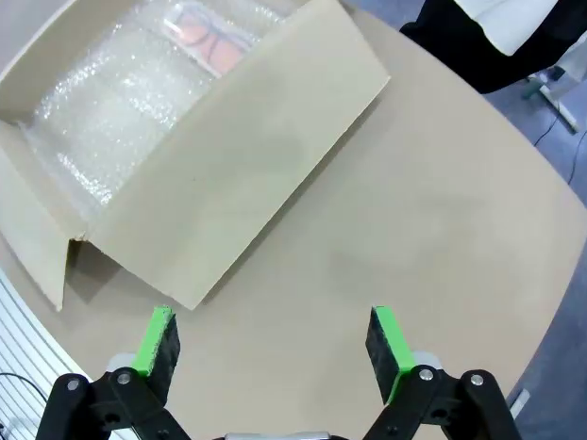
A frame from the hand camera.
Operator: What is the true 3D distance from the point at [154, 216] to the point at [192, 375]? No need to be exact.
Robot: approx. 18 cm
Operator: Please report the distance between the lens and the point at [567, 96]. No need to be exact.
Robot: approx. 133 cm
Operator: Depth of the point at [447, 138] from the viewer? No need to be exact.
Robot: approx. 38 cm
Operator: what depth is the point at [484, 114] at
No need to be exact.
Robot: approx. 39 cm
